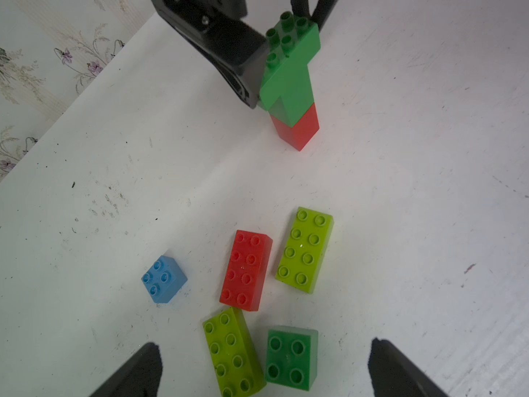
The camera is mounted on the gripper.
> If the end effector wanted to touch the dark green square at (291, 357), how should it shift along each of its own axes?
Right 16 mm, down 70 mm, forward 47 mm
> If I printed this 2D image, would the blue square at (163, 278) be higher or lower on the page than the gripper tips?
Higher
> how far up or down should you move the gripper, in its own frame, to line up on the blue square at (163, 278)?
Down 75 mm
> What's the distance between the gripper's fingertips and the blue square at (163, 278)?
Roughly 181 mm
